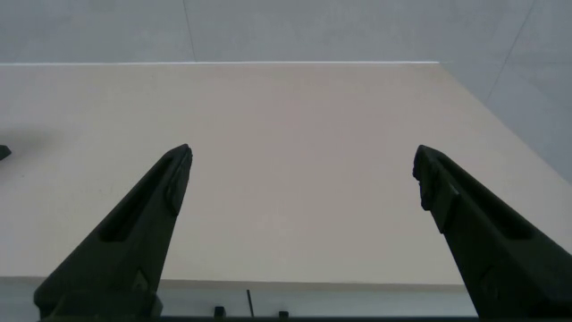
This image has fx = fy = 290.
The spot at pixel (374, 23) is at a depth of 656 mm.
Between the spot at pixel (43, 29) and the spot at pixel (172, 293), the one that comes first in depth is the spot at pixel (172, 293).
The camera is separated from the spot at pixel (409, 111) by 542 mm.
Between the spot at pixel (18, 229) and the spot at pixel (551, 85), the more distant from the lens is the spot at pixel (551, 85).
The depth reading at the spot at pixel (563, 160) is 851 mm.
